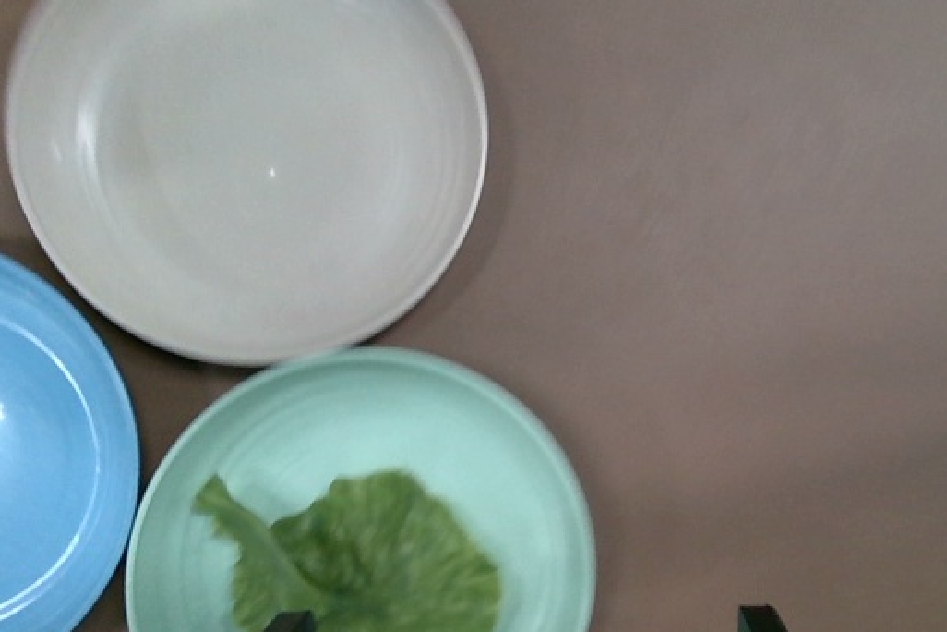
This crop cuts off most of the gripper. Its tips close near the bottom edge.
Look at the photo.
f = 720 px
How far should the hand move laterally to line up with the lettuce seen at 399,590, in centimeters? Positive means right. -6.8
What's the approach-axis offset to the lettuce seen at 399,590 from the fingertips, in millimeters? 151
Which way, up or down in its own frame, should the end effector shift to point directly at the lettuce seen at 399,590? down
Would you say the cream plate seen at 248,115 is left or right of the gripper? left
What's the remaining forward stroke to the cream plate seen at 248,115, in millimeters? 178
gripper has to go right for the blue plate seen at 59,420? No.
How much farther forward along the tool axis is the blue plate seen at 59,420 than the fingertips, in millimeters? 157
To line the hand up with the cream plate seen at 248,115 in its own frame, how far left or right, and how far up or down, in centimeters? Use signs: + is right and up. (-13.8, 15.0)
